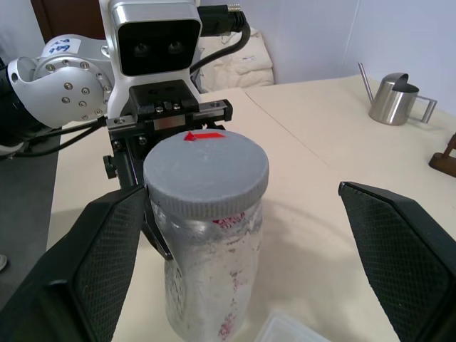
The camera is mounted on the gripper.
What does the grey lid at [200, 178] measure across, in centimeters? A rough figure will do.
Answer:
5 cm
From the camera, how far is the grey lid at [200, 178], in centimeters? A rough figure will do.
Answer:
10 cm
